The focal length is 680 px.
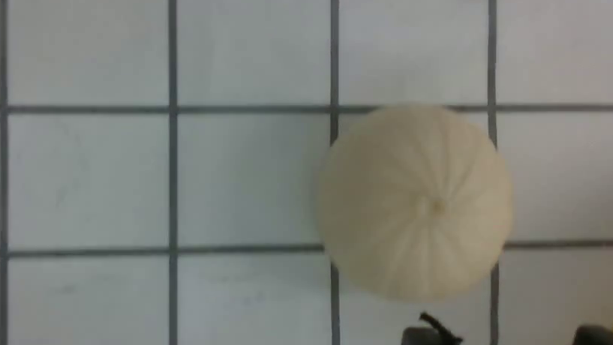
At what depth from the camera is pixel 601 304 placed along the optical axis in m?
0.225

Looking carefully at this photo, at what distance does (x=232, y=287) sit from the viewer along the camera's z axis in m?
0.206

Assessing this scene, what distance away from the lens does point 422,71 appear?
0.221 m

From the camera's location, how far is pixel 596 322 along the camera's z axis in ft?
0.736

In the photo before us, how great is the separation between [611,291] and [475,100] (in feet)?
0.246

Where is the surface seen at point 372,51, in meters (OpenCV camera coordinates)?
(0.021, -0.038, 0.219)

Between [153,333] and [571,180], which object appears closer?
[153,333]

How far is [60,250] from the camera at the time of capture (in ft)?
0.652

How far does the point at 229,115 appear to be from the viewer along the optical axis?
0.210 metres

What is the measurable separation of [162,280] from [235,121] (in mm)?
54

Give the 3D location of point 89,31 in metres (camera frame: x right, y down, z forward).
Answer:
(-0.066, -0.043, 0.205)

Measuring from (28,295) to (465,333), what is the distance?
0.446ft

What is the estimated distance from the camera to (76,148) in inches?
7.94

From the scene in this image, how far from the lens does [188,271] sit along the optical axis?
205 mm

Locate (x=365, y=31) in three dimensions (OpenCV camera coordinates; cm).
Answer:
(1.8, -4.4, 21.9)

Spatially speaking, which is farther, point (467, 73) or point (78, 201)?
point (467, 73)

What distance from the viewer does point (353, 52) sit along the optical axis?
0.715 feet

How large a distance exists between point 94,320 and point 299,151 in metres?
0.082

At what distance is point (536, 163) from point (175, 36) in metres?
0.121

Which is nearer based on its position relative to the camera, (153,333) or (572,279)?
(153,333)
